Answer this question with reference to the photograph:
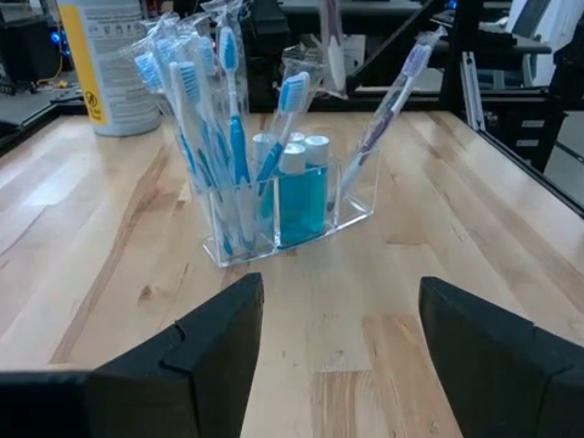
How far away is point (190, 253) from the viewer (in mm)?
378

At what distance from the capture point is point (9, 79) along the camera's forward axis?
11.384 ft

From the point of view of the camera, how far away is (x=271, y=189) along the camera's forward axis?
0.36 meters

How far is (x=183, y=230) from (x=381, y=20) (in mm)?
811

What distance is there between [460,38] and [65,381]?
84.2 centimetres

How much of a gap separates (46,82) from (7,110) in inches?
28.33

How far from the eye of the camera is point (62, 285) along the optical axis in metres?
0.35

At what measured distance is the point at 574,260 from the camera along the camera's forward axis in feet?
1.20

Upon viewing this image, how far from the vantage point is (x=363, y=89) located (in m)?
0.81

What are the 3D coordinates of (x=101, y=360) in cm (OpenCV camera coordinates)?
(-13.4, 10.0, 28.0)

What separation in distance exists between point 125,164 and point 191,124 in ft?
0.97

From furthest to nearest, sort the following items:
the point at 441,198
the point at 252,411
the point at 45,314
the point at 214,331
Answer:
the point at 441,198 → the point at 45,314 → the point at 252,411 → the point at 214,331

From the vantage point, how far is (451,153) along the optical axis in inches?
22.39

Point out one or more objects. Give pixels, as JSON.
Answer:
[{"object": "clear holder", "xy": [278, 213]}]

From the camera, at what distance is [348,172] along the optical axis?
0.41 metres

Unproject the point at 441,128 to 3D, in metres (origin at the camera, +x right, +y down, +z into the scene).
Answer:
(0.249, -0.151, 0.648)

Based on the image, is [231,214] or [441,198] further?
[441,198]

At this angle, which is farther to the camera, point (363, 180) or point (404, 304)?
point (363, 180)
